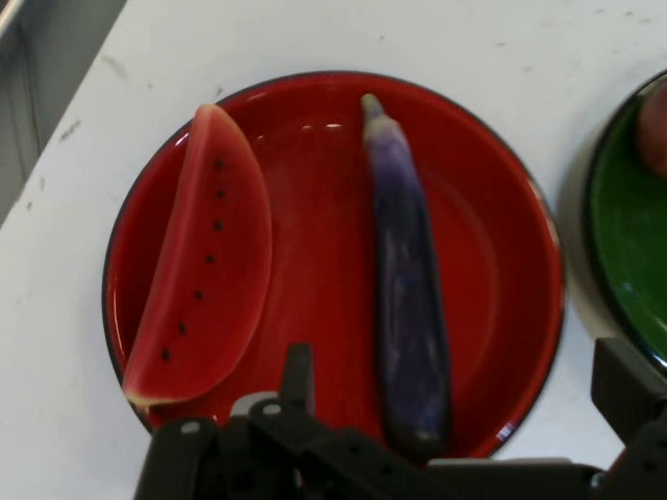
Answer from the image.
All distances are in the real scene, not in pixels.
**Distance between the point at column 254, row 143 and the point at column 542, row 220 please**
About 6.9 inches

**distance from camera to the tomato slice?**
Not in view

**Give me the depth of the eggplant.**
About 12.8 inches

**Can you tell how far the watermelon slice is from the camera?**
About 12.1 inches

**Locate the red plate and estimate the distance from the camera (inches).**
column 491, row 219, 14.1 inches

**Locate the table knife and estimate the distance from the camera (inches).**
Not found

